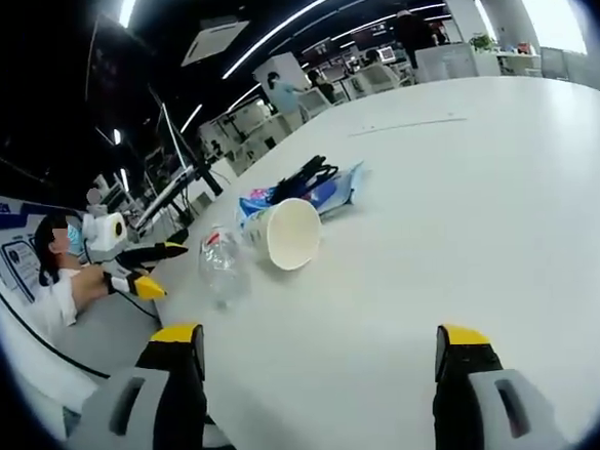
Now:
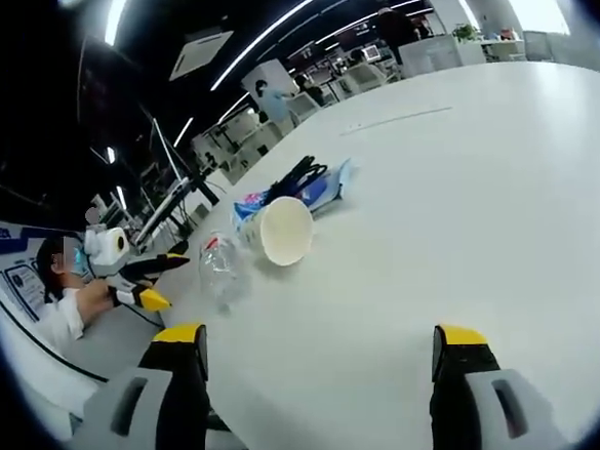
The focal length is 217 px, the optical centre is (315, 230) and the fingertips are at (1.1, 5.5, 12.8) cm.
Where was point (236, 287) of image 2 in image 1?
[236, 286]
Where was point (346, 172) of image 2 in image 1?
[358, 176]
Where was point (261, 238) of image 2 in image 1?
[266, 240]
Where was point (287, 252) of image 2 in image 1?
[293, 256]
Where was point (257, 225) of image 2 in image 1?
[263, 227]
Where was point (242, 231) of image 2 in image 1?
[246, 228]
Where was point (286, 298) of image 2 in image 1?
[288, 301]
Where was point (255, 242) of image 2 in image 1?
[260, 243]
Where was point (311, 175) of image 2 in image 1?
[321, 176]
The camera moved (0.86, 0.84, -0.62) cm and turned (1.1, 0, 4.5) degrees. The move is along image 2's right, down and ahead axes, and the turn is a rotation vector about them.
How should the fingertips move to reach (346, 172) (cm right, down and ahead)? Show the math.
Same point in image 1: (358, 176)
Lens distortion: small
With the camera's turn undone = (358, 176) rotated by (-1.1, 0, -4.5) degrees = (354, 177)
Disparity in x = 354 - 346 = 8 px, too small to triangulate
Depth ≈ 29.1 cm
Right of the camera ≈ 4.2 cm
Down from the camera ≈ -8.1 cm
From the fingertips = (right, down, depth) - fingertips = (4.2, -8.1, 29.1) - (1.1, 5.5, 12.8) = (3.1, -13.6, 16.3) cm
Between the fingers? no
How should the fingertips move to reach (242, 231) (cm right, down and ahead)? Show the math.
Same point in image 1: (246, 228)
Lens distortion: small
With the camera's turn undone = (246, 228) rotated by (-1.1, 0, -4.5) degrees = (246, 238)
Disparity in y = 238 - 231 = 7 px, too small to triangulate
Depth ≈ 26.6 cm
Right of the camera ≈ -9.3 cm
Down from the camera ≈ 0.0 cm
From the fingertips = (right, down, depth) - fingertips = (-9.3, 0.0, 26.6) - (1.1, 5.5, 12.8) = (-10.4, -5.5, 13.8) cm
Between the fingers? no
